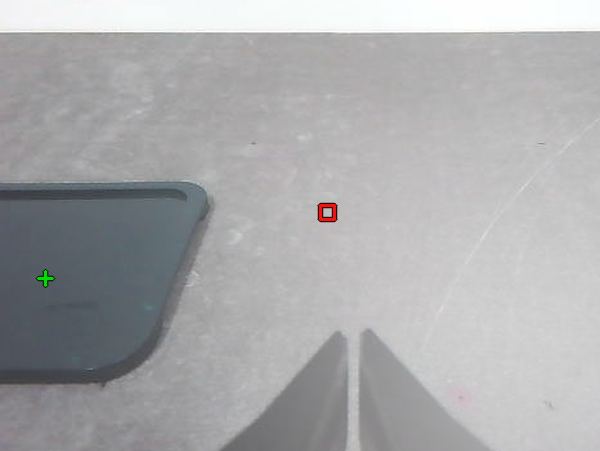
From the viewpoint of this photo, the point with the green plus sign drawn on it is 328 mm away.
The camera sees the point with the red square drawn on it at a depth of 371 mm.
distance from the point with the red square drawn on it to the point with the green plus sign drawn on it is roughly 164 mm
